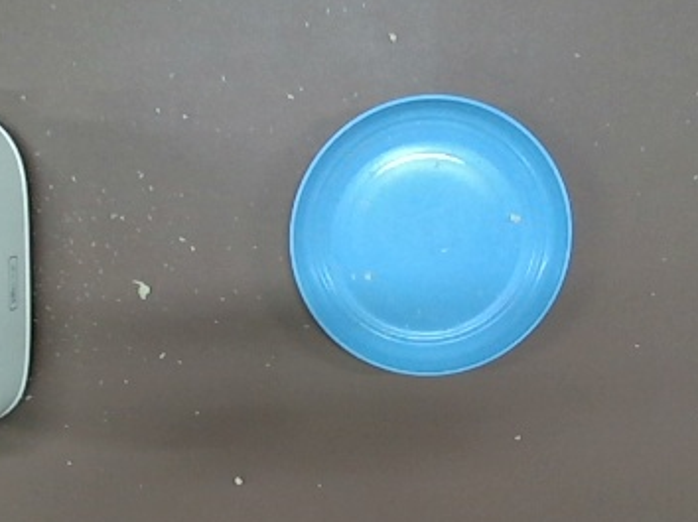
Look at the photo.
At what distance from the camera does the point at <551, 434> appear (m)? 0.593 meters.
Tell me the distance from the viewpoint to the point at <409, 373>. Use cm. About 56.1 centimeters.
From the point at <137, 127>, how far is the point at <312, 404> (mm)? Close to 242 millimeters.
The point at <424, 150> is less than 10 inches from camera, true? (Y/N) N
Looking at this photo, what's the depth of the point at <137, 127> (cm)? It's 54.9 centimeters away.
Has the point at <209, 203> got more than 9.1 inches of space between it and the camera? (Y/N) Y
